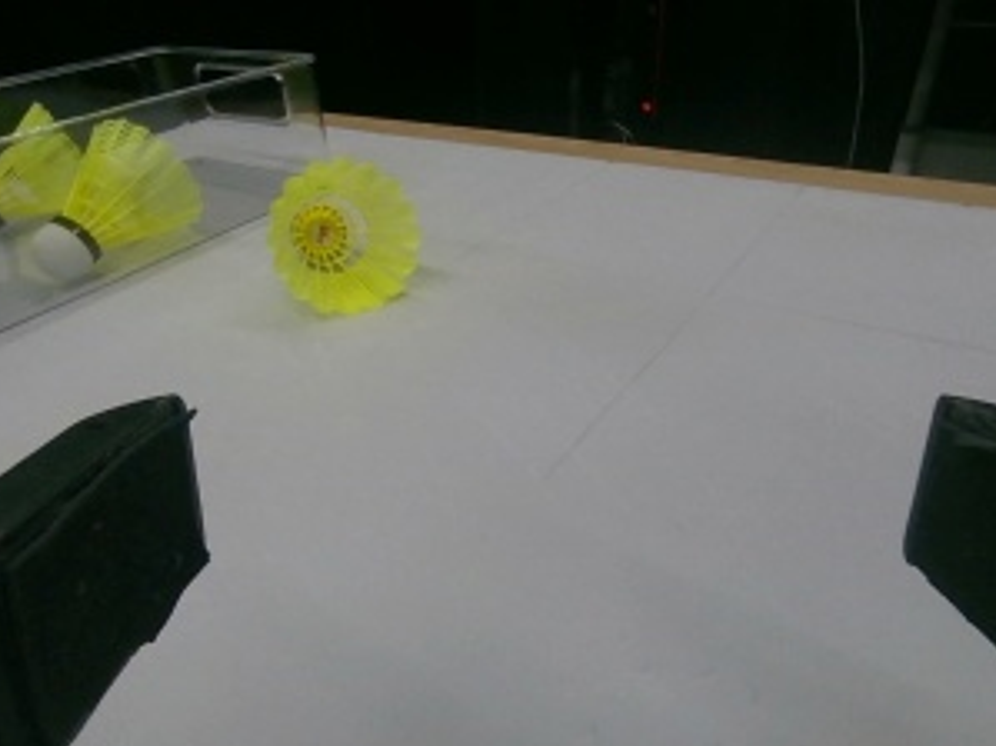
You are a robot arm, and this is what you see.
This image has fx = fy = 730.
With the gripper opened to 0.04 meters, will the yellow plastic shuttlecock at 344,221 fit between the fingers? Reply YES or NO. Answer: NO
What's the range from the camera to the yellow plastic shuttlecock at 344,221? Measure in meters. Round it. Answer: The depth of the yellow plastic shuttlecock at 344,221 is 0.31 meters.
